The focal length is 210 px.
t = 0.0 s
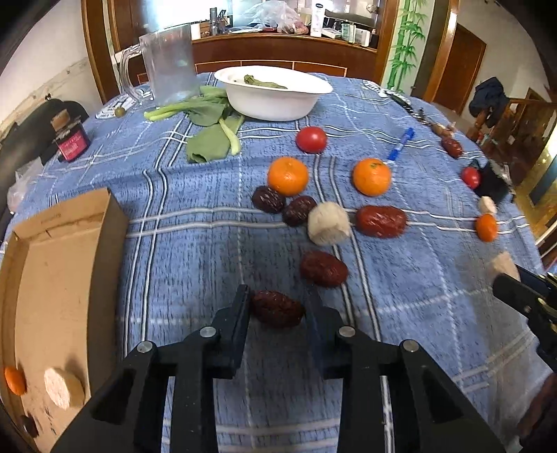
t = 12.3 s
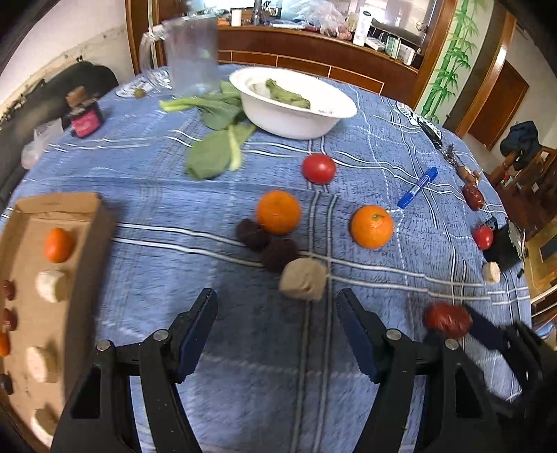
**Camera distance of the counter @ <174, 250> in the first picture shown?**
14.4 centimetres.

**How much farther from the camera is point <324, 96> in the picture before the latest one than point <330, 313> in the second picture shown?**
16.4 centimetres.

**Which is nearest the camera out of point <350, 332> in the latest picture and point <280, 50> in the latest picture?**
Point <350, 332> in the latest picture.

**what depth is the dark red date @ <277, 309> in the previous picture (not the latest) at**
10.6 centimetres.

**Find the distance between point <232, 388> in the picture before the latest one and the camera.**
9.7 centimetres.

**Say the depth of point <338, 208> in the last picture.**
18.1 centimetres.

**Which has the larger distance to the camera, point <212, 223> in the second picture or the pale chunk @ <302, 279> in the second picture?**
Point <212, 223> in the second picture.

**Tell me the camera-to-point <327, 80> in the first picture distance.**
35.4 centimetres.

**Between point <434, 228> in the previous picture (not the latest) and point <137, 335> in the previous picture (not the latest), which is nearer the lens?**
Point <137, 335> in the previous picture (not the latest).

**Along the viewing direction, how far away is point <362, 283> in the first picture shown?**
13.7 centimetres.

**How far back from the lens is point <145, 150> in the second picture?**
20.3 centimetres.

